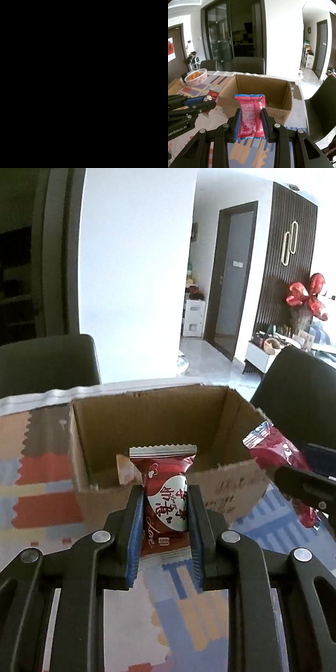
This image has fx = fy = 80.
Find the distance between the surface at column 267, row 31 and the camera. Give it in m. 1.05 m
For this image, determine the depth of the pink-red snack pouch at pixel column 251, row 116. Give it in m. 0.11 m
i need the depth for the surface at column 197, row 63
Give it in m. 1.80 m
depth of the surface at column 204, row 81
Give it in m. 0.65 m
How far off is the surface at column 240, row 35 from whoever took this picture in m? 1.52 m
